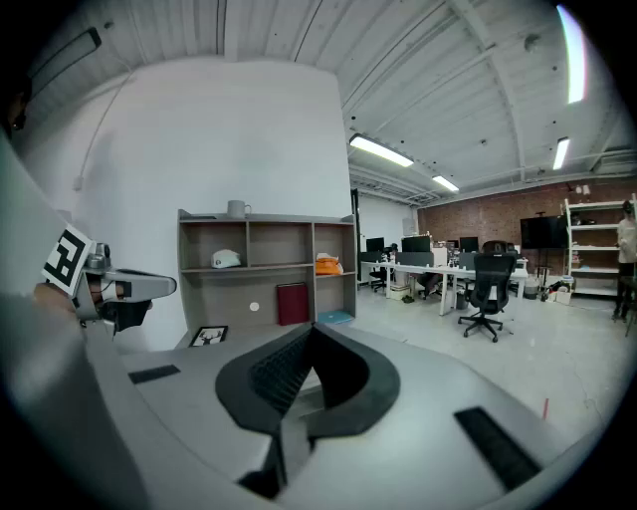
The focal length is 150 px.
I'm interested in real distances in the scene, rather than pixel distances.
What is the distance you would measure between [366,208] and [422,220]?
2.224m

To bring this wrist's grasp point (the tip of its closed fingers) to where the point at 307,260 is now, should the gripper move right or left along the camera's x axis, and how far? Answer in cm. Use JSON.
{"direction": "left", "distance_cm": 5.3}

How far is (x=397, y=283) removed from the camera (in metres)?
3.000

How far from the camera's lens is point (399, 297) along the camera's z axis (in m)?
2.826

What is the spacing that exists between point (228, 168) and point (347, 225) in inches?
29.02

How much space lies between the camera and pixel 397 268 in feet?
8.750

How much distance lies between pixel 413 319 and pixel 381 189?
3.449 metres

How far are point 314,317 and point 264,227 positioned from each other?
1.783ft

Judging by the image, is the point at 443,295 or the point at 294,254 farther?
the point at 443,295

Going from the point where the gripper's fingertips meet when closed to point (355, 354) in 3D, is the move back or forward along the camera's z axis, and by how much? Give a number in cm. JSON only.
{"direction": "back", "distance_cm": 4.0}

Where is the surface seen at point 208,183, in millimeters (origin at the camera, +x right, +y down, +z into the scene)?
(-570, -353, 645)

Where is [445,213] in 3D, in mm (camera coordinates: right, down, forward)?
(3911, -1161, 3739)

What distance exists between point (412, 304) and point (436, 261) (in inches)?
37.46

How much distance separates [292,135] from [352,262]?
2.896 feet

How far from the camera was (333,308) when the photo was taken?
92.5 centimetres

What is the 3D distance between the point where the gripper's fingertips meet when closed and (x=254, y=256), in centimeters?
71.5

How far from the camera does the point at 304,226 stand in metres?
0.831

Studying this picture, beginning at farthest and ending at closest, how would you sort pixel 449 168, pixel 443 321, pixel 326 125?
pixel 449 168, pixel 443 321, pixel 326 125

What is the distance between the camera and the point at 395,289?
2.906 metres

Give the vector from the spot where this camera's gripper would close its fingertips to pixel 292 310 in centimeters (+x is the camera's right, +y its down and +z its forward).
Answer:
(-13.3, 26.6, 67.3)

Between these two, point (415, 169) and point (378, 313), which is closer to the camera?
point (378, 313)

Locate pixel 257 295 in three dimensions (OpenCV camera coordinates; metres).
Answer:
(-0.321, 0.232, 0.749)

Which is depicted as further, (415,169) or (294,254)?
(415,169)

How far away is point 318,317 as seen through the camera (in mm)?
829

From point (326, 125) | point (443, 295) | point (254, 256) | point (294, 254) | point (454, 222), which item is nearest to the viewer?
point (254, 256)

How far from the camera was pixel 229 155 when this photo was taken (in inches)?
26.80

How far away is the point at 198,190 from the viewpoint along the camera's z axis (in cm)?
62.6
